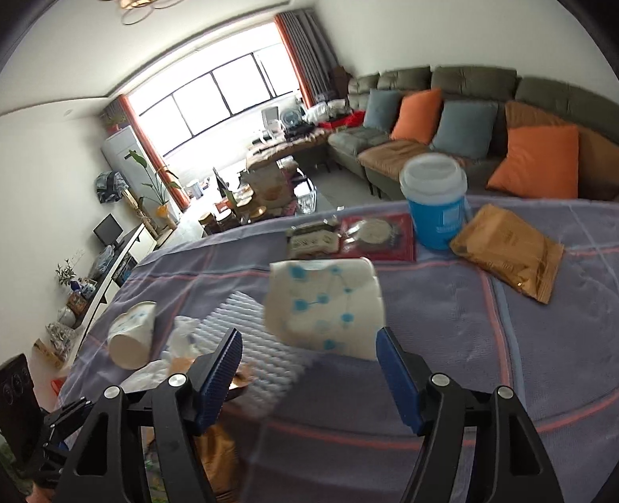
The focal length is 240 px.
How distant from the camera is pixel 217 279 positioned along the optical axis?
0.940 ft

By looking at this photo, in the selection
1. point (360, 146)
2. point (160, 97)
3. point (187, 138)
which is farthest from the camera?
point (187, 138)

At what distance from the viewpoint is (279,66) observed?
12.105 ft

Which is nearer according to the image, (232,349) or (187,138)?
(232,349)

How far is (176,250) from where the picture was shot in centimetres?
38.6

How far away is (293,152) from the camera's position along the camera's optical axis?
212.0 cm

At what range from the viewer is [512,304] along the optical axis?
0.133 m

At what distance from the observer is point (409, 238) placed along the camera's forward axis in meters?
0.225

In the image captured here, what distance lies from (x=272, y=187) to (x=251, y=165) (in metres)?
1.100

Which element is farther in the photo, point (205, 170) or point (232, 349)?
point (205, 170)

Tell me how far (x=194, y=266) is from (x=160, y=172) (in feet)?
11.654

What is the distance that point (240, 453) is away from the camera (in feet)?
0.393

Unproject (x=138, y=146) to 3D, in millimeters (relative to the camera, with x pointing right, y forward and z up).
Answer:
(-2371, 2566, 1527)

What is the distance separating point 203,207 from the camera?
3136mm

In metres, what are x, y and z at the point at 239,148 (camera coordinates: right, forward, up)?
(-1.363, 4.370, 2.048)

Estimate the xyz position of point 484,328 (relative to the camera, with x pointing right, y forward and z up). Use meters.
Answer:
(0.123, 0.132, -0.051)

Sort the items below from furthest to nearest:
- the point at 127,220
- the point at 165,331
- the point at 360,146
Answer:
the point at 127,220
the point at 360,146
the point at 165,331

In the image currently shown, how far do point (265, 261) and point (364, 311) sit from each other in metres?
0.162

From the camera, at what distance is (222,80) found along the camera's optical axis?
143.79 inches

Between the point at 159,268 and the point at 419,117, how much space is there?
1596 millimetres

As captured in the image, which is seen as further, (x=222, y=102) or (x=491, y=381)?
(x=222, y=102)

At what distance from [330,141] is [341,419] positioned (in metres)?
2.194

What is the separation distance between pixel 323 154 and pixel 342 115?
1.957ft
